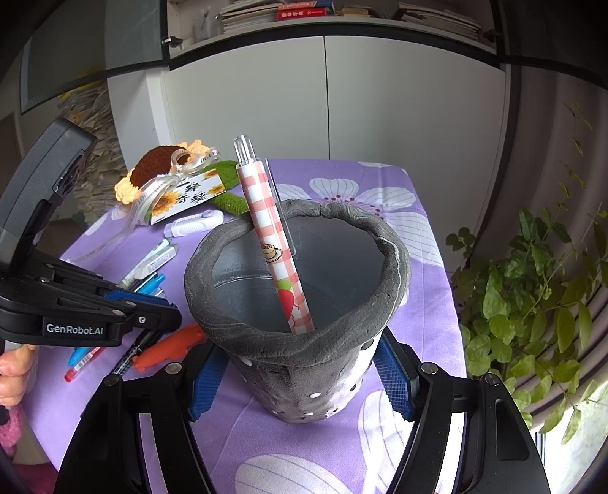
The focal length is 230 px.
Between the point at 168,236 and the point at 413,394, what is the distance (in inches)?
11.52

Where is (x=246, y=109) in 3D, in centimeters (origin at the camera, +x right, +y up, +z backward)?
(-15.7, 43.2, -55.9)

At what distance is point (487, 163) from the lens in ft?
1.615

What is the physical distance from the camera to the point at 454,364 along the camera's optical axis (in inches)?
4.93

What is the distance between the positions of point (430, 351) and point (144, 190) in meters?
0.368

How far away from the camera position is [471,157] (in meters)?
0.502

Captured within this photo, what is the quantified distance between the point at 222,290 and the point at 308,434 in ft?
0.305

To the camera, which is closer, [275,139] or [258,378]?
[258,378]

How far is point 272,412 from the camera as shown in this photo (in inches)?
4.22

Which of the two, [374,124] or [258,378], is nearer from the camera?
[258,378]

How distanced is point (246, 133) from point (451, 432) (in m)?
0.753

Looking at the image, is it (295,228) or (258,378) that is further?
(295,228)

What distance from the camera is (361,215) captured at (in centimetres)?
8.7

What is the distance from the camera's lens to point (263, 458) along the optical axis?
0.306 feet

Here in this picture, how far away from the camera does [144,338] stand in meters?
0.145

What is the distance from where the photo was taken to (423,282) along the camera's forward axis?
18.4 centimetres

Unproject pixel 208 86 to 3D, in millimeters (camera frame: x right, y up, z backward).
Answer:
(-279, 516, -515)
